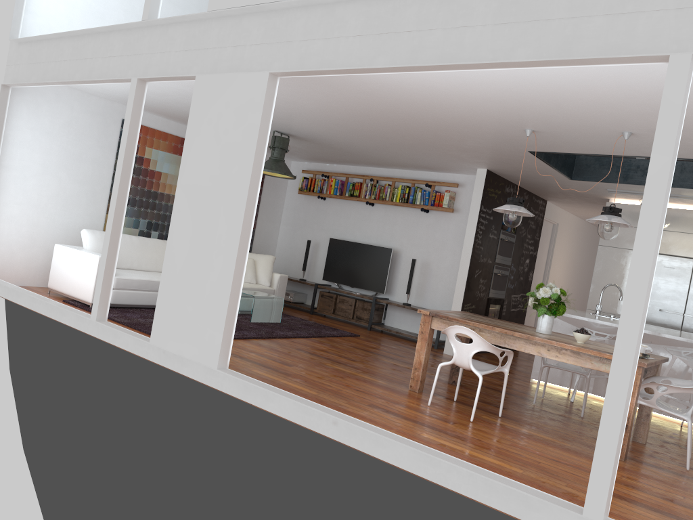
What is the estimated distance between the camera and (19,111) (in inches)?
275

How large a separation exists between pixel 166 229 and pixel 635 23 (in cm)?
724

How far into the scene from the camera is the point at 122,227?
5171 mm

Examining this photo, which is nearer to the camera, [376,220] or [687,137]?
[687,137]

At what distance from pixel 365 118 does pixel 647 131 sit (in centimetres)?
265

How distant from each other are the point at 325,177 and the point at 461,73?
19.8ft

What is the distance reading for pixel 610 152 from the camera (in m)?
5.72

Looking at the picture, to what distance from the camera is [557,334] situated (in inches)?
212

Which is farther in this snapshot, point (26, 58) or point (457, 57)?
point (26, 58)

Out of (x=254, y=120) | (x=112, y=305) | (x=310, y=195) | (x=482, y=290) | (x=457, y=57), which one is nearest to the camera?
(x=457, y=57)

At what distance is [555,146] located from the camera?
5909mm

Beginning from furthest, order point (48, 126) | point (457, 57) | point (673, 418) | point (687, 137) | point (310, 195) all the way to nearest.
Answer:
point (310, 195) > point (48, 126) > point (673, 418) > point (687, 137) > point (457, 57)

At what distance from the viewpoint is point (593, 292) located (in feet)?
27.6

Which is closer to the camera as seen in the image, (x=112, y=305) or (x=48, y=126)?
(x=112, y=305)

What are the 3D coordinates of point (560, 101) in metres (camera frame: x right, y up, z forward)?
(1.58, 1.17, 4.45)

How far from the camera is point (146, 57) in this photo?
17.0ft

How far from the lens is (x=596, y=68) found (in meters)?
3.66

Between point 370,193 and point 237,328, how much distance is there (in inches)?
139

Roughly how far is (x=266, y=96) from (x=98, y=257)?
3362 mm

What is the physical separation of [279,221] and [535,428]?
6791 millimetres

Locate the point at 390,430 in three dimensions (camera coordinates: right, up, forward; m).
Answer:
(0.30, -1.15, 4.06)

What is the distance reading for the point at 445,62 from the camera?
3435 millimetres

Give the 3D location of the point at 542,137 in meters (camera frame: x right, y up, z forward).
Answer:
(1.84, 1.15, 5.65)
